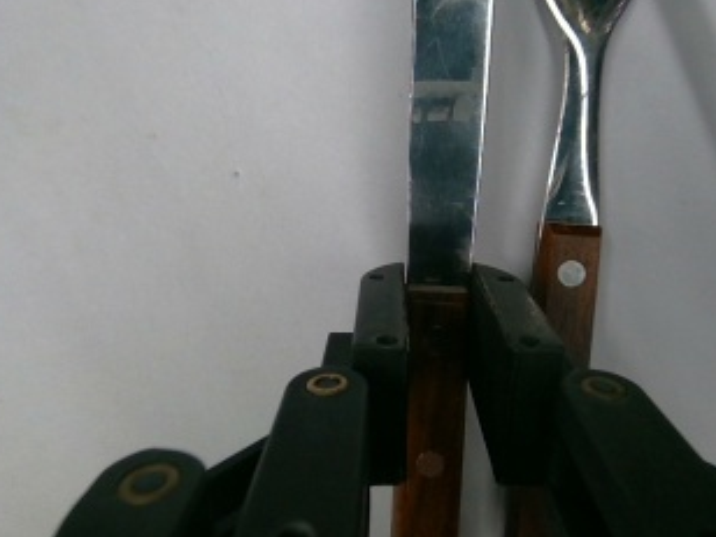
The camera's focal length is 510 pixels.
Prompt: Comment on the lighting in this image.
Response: Dim, with soft shadows

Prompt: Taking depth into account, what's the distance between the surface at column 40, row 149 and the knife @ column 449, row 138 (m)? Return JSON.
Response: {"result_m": 0.096}

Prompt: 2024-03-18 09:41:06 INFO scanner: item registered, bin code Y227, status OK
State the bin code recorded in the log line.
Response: Y227

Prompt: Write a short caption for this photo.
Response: Robot gripper grasping a wooden-handled utensil

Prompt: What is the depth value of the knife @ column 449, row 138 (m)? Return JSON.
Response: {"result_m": 0.085}

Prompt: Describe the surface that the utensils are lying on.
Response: Plain white or pale grey surface

